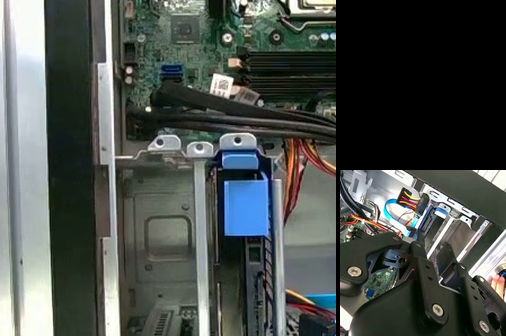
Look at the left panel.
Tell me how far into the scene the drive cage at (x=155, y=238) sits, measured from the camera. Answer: 0.364 m
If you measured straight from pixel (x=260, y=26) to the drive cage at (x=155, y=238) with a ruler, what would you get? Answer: 0.188 m
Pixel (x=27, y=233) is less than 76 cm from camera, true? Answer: yes
